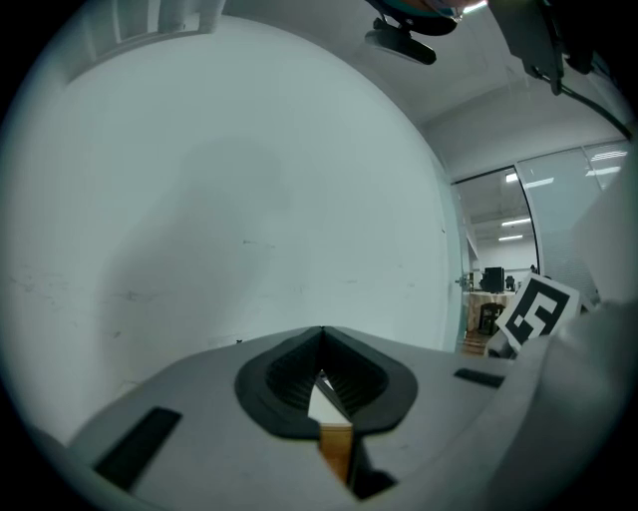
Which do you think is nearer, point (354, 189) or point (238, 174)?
point (238, 174)

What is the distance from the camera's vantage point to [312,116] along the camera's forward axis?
1.287 ft

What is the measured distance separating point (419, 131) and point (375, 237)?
160.0 centimetres

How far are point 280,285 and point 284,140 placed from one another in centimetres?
36.9

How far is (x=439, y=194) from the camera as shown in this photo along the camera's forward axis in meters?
1.030

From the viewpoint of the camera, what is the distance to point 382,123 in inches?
25.63

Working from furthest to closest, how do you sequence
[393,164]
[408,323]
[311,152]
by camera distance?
[393,164] → [408,323] → [311,152]

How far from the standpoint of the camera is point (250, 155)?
0.289 meters

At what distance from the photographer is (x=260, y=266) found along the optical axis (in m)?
0.285

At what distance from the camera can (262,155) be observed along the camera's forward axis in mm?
303

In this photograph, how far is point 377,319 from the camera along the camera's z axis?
1.463 feet

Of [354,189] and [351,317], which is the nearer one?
[351,317]

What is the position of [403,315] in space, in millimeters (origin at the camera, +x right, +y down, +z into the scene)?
(333, 244, 533)

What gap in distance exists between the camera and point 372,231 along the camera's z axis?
47.4 centimetres

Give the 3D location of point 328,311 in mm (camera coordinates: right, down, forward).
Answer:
(21, 140, 354)

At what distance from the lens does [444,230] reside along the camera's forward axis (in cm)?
96.9

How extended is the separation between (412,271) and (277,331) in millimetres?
589

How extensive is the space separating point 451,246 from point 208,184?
5.150 feet

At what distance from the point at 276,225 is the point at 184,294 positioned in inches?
8.75

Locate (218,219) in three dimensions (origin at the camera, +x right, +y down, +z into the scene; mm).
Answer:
(-191, -68, 250)

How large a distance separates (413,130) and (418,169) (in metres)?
0.595

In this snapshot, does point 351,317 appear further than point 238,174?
Yes

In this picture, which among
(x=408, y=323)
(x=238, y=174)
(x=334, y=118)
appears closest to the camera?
(x=238, y=174)
